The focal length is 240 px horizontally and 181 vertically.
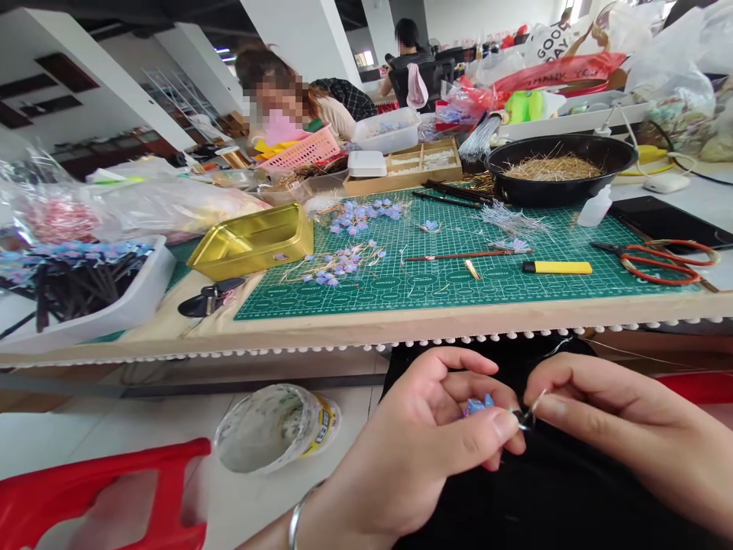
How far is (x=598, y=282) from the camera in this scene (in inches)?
9.58

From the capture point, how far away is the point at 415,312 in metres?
0.30

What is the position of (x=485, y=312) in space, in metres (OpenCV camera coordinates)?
(0.146, 0.062, 0.272)

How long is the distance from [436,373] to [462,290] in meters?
0.18

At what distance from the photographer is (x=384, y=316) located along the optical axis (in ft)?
1.02

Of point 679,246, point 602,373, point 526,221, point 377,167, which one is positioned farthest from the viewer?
point 377,167

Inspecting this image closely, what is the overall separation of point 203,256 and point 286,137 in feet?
1.50

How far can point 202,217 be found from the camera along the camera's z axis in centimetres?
62.6

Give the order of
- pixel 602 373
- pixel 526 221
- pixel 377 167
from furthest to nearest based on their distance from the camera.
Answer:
1. pixel 377 167
2. pixel 526 221
3. pixel 602 373

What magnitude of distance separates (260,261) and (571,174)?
2.018 feet

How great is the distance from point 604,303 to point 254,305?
1.586 ft

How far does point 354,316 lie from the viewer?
1.058 ft

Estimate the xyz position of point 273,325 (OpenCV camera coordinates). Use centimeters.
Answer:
(-12.4, 9.5, 37.3)

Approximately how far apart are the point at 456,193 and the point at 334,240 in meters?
0.30

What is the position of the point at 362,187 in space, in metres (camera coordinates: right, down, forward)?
(-0.004, -0.293, 0.626)

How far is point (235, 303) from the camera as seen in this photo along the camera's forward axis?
17.54 inches

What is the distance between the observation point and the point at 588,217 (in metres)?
0.31

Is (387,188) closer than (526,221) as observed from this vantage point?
No

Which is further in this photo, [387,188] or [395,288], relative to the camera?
[387,188]

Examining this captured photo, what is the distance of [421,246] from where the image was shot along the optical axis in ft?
1.32

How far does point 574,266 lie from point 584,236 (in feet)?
0.30

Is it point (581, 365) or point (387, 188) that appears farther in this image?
point (387, 188)

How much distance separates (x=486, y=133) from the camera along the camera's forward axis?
458 mm
